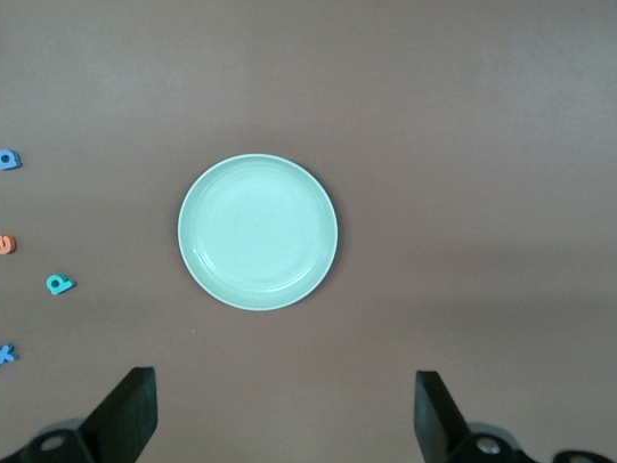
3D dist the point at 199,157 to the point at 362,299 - 11 inches
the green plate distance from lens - 22 inches
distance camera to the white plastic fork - No white plastic fork in this image
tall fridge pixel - Not in this picture
